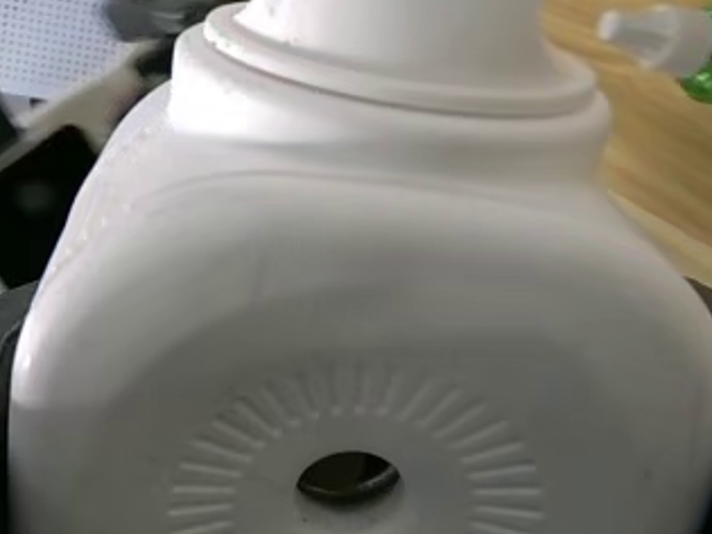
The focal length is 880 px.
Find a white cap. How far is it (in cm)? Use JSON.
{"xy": [670, 39], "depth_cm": 34.2}
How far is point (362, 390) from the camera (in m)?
0.07
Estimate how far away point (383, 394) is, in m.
0.07
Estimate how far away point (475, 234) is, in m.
0.06
